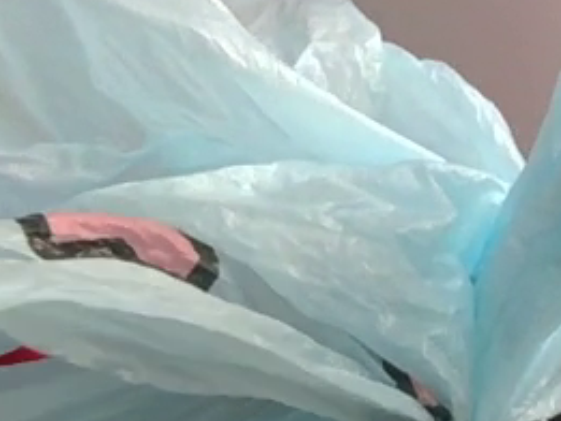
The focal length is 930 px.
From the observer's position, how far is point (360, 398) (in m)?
0.11

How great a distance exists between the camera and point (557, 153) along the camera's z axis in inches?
4.71

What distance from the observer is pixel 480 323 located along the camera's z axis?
4.45 inches

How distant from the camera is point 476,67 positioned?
800 mm

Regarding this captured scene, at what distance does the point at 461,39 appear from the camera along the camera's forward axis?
0.80 metres

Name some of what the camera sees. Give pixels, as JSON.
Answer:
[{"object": "blue film", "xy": [112, 166]}]
